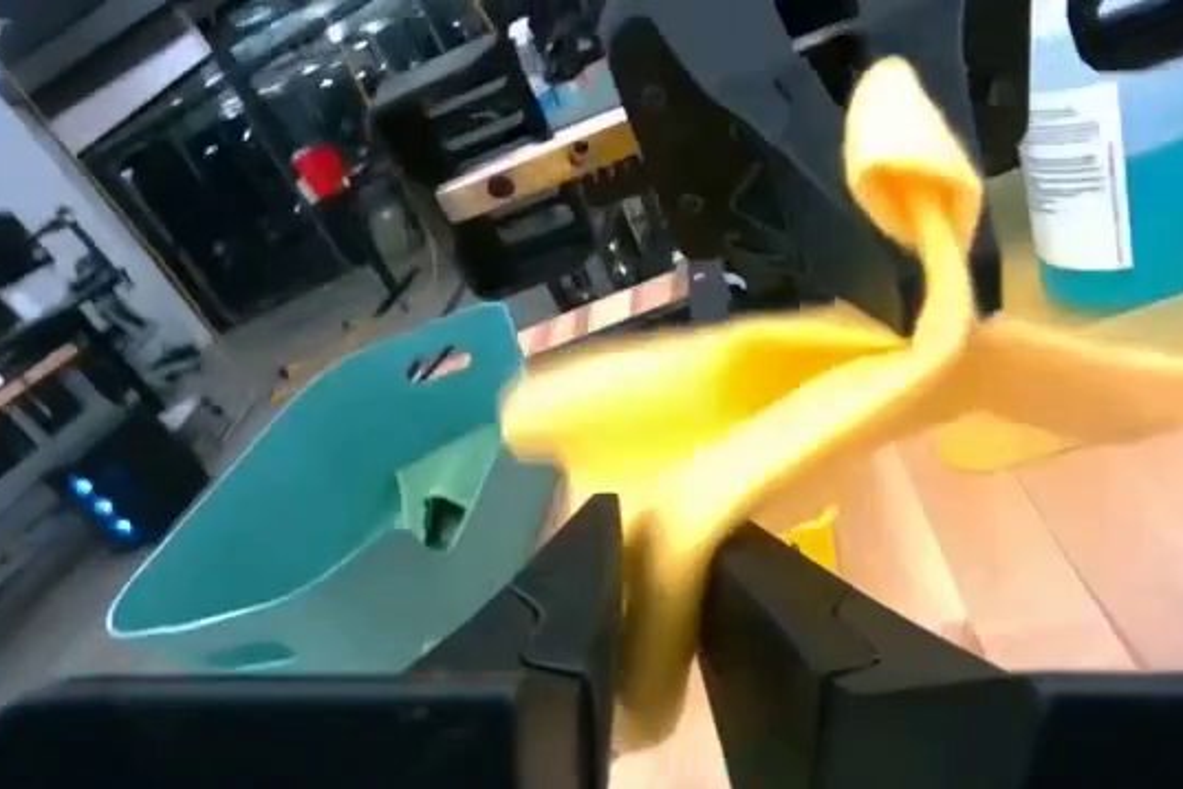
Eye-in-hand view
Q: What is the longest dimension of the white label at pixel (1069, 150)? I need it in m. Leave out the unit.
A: 0.095
